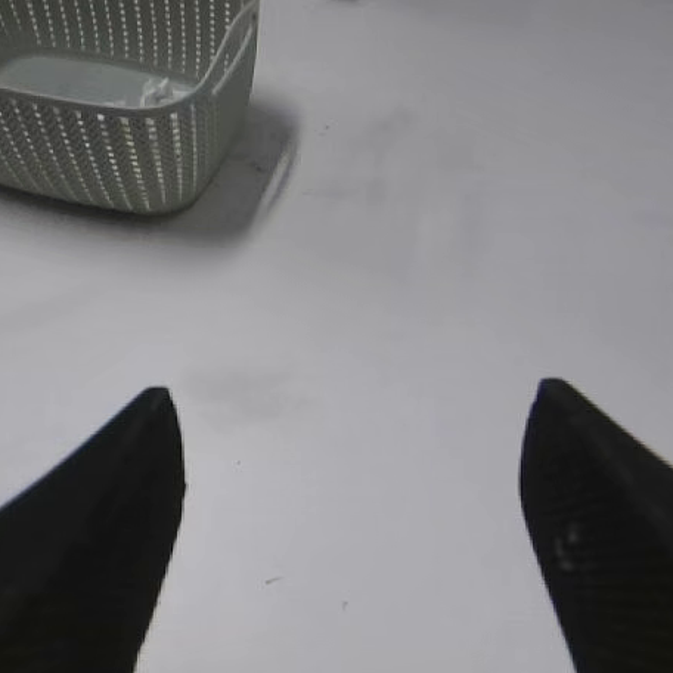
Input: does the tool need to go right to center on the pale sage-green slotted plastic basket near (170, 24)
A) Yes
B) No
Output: B
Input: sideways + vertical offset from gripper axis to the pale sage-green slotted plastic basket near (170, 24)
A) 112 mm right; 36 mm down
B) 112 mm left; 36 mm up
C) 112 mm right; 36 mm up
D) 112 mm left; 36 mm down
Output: B
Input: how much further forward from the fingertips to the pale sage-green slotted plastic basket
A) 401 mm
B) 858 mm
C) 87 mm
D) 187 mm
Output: A
